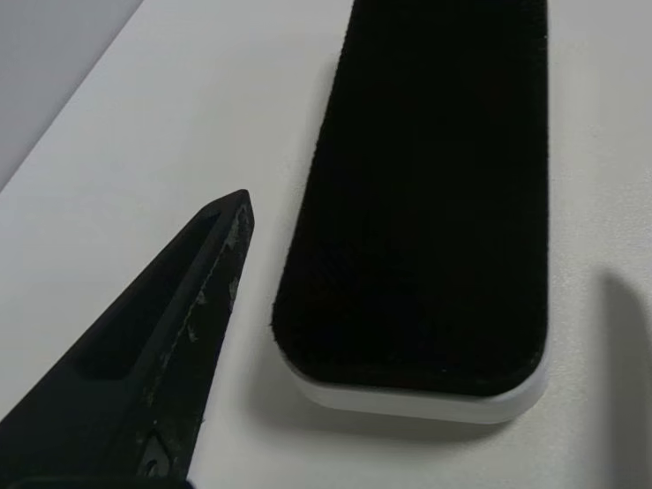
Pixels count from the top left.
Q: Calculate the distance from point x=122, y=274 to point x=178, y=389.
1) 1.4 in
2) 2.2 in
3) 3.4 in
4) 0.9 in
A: 3)
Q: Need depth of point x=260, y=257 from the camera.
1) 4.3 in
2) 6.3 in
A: 2)
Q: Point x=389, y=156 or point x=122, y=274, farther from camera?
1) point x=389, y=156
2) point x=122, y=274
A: 2)
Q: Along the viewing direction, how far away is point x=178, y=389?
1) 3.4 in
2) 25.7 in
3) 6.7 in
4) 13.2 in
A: 1)
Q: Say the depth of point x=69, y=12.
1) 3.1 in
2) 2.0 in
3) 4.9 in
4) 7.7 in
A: 4)
